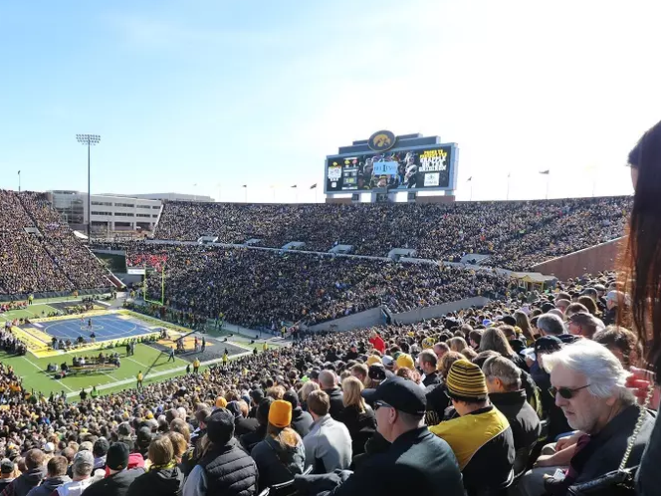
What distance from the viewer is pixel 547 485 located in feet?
11.0

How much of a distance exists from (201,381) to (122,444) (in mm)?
16512

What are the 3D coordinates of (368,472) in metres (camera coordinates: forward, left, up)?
(3.17, -0.24, -1.44)

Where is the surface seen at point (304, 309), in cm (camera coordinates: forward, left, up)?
(4081, 228, -509)

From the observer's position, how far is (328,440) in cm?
480

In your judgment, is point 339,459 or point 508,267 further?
point 508,267

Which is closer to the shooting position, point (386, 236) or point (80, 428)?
point (80, 428)

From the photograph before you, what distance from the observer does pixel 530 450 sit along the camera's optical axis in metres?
4.61

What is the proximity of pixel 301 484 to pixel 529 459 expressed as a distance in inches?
88.8

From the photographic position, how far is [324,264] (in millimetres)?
51543

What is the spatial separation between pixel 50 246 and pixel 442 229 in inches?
1746

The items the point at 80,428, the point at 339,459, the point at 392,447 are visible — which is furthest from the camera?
the point at 80,428

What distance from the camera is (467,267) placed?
4384 cm

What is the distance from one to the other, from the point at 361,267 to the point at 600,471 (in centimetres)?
4586

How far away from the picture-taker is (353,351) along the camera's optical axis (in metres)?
13.9

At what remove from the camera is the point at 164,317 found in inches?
1657

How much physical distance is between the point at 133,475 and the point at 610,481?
438 centimetres

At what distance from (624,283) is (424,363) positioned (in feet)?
21.7

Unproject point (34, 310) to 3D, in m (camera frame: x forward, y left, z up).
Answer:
(41.13, 26.21, -5.50)

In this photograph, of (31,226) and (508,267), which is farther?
(31,226)

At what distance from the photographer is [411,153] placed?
187 feet

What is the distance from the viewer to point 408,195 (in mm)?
61413

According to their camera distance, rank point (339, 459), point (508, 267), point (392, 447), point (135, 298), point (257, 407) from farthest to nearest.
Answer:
point (135, 298) → point (508, 267) → point (257, 407) → point (339, 459) → point (392, 447)
